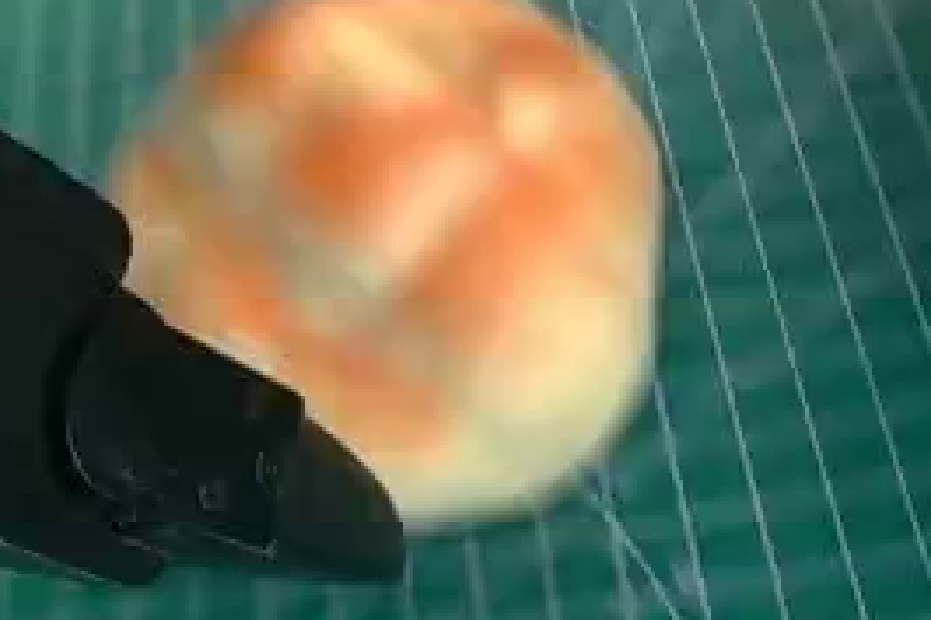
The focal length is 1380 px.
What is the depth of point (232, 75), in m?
0.17
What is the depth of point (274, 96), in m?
0.17
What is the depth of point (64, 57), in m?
0.24
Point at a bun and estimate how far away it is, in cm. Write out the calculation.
Location: (393, 225)
Opposite edges: (215, 39), (637, 402)
Apparent span = sqrt((637 - 215)^2 + (402 - 39)^2) = 557 px
Actual span: about 7.0 cm
Depth = focal length * actual span / apparent span = 1380 * 7.0 / 557 = 17.3 cm
